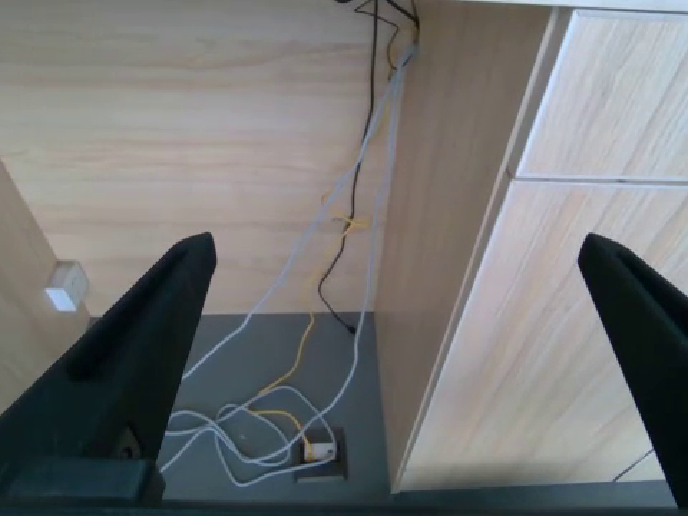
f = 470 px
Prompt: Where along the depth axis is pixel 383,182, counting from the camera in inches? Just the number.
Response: 37.0

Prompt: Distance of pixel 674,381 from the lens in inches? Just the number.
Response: 3.6

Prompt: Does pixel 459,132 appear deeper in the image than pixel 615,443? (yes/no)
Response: No.

